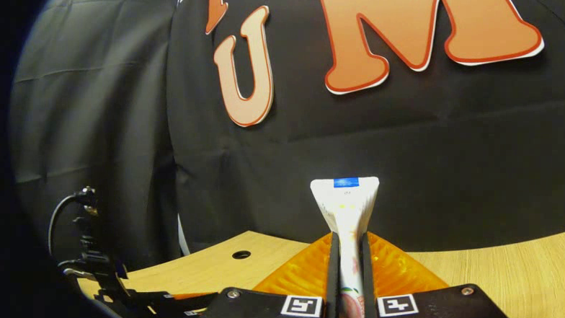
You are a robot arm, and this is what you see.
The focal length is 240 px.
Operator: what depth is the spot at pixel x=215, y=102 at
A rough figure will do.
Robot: 28 inches, roughly.
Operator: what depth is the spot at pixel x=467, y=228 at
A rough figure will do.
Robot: 11 inches, roughly.
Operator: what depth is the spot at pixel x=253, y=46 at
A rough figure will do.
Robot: 19 inches, roughly.
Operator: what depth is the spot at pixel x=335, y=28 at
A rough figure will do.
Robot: 13 inches, roughly.
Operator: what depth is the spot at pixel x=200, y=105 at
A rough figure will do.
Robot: 30 inches, roughly.
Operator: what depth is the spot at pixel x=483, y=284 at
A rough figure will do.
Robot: 8 inches, roughly.
